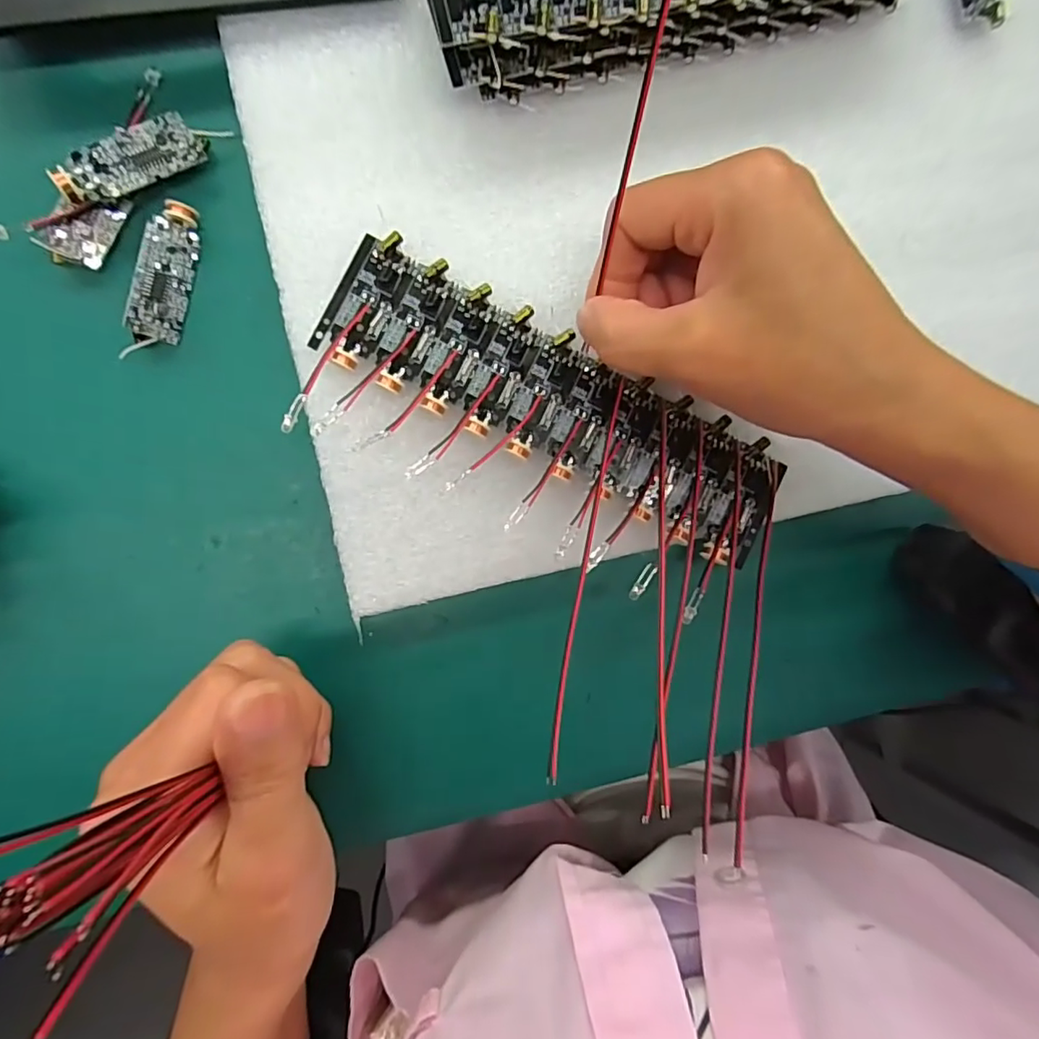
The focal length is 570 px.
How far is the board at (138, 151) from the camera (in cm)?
18.0
